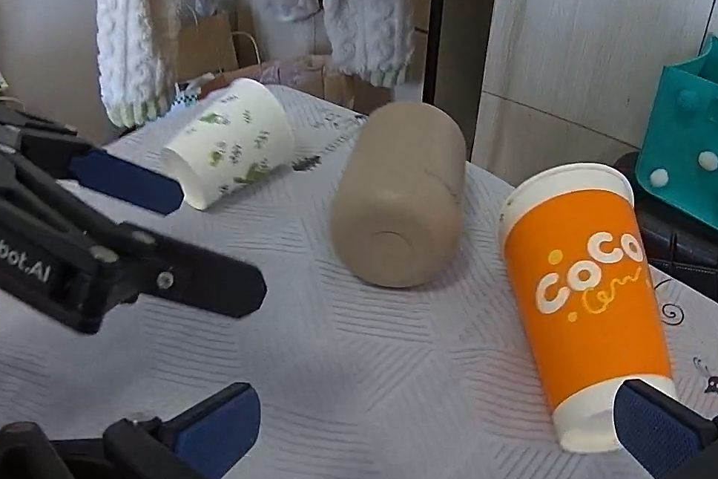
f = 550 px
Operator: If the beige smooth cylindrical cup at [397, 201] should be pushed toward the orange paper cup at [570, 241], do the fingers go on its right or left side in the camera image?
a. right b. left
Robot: b. left
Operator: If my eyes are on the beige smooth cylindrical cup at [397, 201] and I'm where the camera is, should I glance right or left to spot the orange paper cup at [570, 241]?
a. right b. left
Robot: a. right
